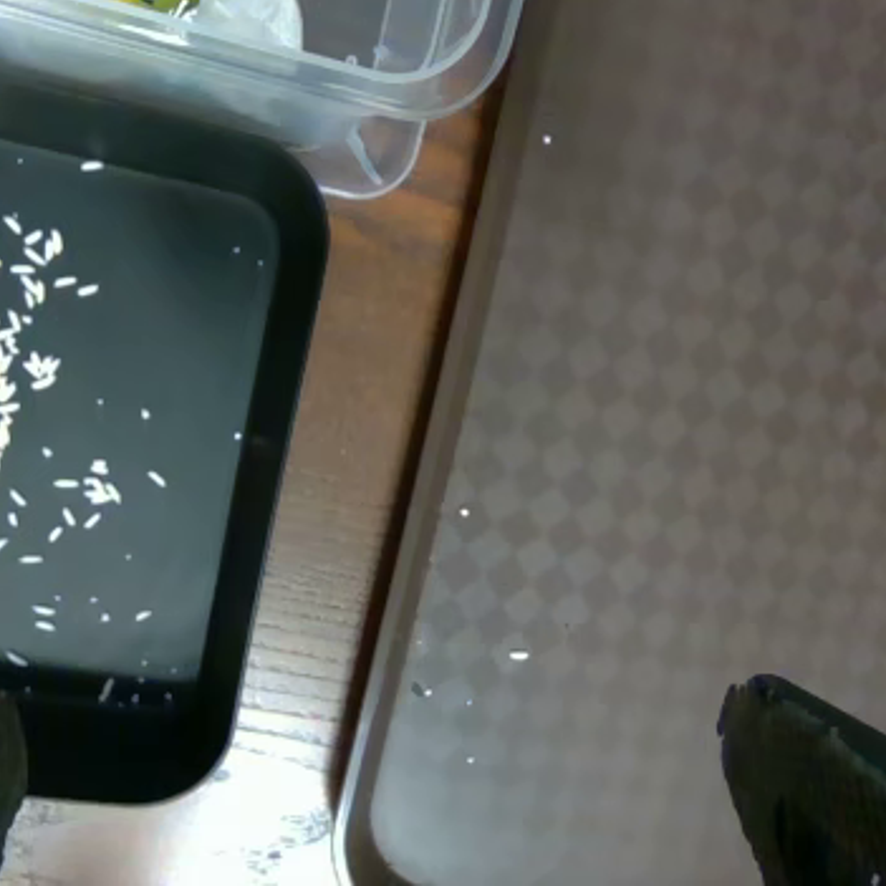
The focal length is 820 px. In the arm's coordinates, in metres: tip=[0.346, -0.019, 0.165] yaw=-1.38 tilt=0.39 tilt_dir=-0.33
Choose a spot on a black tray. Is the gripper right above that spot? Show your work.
Black tray: pixel (195, 225)
Going straight down, the gripper lands at: (258, 478)
Gap right in the picture ≈ -0.018 m
Gap up in the picture ≈ 0.077 m
Picture right, in the arm's axes = (cos(yaw), sin(yaw)) = (cos(-1.38), sin(-1.38)) = (0.190, -0.982)
Picture up, in the arm's axes = (-sin(yaw), cos(yaw)) = (0.982, 0.190)
Move = gap right · picture right + gap up · picture up = -0.018 · (0.190, -0.982) + 0.077 · (0.982, 0.190) = (0.072, 0.032) m
New position = tip + move = (0.346, -0.019) + (0.072, 0.032) = (0.418, 0.013) m
Distance to move = √(0.072² + 0.032²) = 0.079 m
Lined up (within 0.02 m)? 0.079 ≥ 0.02, so no
